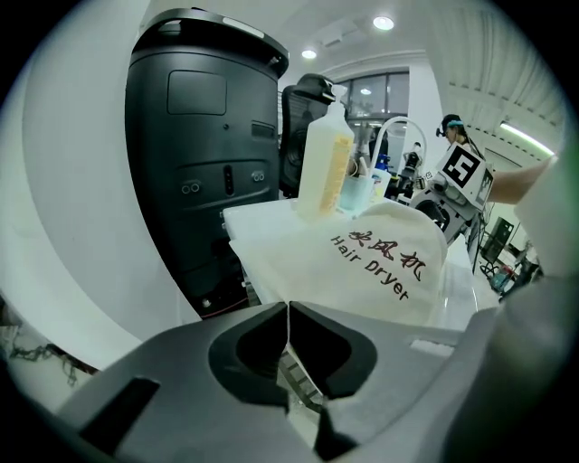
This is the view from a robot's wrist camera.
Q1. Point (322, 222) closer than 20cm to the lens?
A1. No

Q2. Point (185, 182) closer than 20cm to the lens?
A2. No

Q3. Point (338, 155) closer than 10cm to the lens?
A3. No

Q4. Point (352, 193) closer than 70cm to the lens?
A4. Yes

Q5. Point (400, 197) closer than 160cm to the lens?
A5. Yes

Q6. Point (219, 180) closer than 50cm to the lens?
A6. Yes

